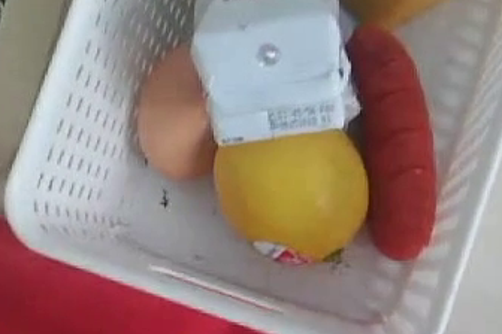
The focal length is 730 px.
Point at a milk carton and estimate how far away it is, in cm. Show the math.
Pixel: (272, 63)
Edge pixels: (193, 41), (338, 14)
Apparent span = √((338 - 193)² + (41 - 14)²) = 147 px
Real span ≈ 4.5 cm
Depth = focal length · real span / apparent span = 730 · 4.5 / 147 = 22.3 cm
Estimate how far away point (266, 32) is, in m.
0.22
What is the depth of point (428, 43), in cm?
31.2
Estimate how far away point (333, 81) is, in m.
0.23
